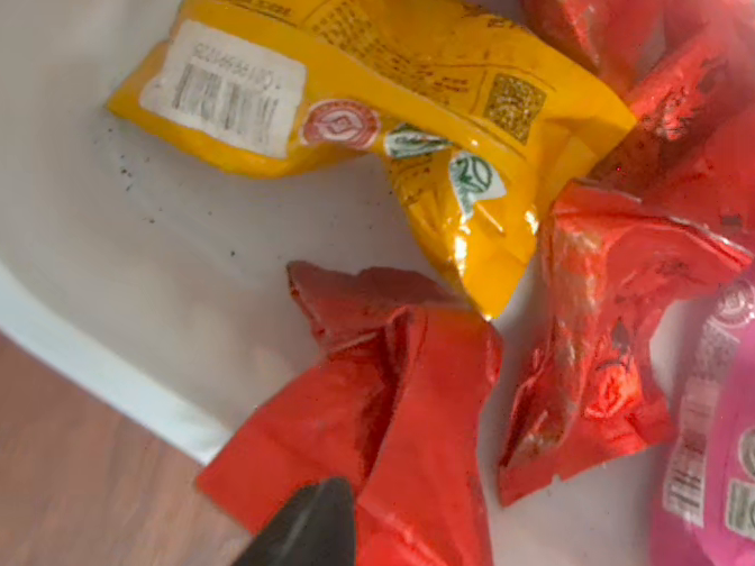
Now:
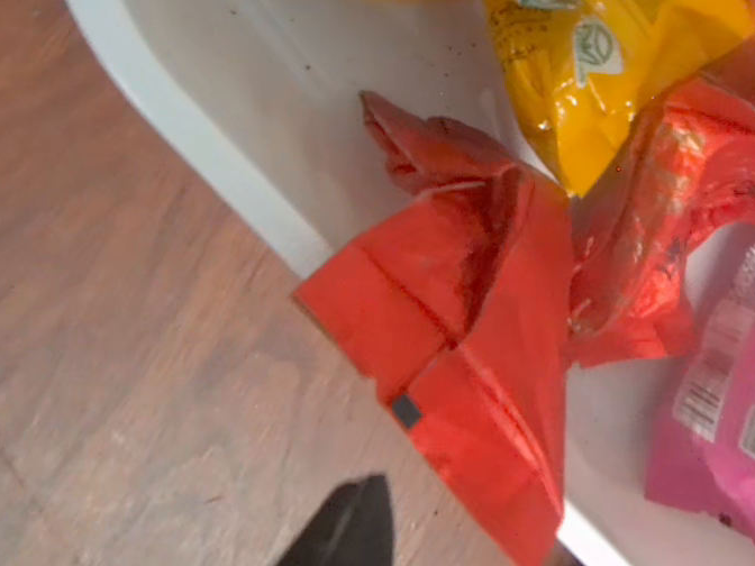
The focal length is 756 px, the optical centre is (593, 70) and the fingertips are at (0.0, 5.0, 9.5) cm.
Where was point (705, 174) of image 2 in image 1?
[611, 268]
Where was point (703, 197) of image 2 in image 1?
[627, 286]
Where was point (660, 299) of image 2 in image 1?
[624, 392]
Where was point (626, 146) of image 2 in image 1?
[537, 258]
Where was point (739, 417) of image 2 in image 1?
[721, 494]
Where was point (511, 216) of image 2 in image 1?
[406, 359]
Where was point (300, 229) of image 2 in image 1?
[201, 421]
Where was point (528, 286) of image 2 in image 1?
[428, 422]
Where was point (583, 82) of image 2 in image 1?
[471, 211]
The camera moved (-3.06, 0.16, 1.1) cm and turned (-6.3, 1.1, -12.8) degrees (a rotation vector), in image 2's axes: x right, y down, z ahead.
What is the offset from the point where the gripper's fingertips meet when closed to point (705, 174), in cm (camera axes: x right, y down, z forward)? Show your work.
Same point in image 1: (611, 268)
Lens distortion: small
Corrected for the turn = (611, 268) rotated by (6.3, -1.1, 12.8) degrees = (562, 180)
Parallax in x = 562 - 705 = -143 px
Pixels from centre = 562 - 593 = -31 px
Depth = (focal length * move right - pixels from centre * move ahead) / parallax = (756 * (-3.06) - (-31) * 1.1) / (-143) = (-2313.36 - (-34.1)) / (-143) = -2279.26 / (-143) = 15.9 cm
Right of the camera = (x - centre x) * depth / focal length = (705 - 593) * 15.9 / 756 = 2.4 cm
Down from the camera = (y - centre y) * depth / focal length = (174 - 70) * 15.9 / 756 = 2.2 cm
Offset = (right, down, depth) - fingertips = (2.4, 2.2, 15.9) - (0.0, 5.0, 9.5) = (2.4, -2.8, 6.4) cm
Between the fingers? no
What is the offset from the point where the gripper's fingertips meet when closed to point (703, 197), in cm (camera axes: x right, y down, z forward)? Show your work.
Same point in image 1: (627, 286)
Lens distortion: small
Corrected for the turn = (627, 286) rotated by (6.3, -1.1, 12.8) degrees = (574, 200)
Parallax in x = 574 - 703 = -129 px
Pixels from centre = 574 - 593 = -19 px
Depth = (focal length * move right - pixels from centre * move ahead) / parallax = (756 * (-3.06) - (-19) * 1.1) / (-129) = (-2313.36 - (-20.9)) / (-129) = -2292.46 / (-129) = 17.8 cm
Right of the camera ~ 2.6 cm
Down from the camera ~ 2.8 cm
Offset = (right, down, depth) - fingertips = (2.6, 2.8, 17.8) - (0.0, 5.0, 9.5) = (2.6, -2.2, 8.3) cm
Between the fingers? no
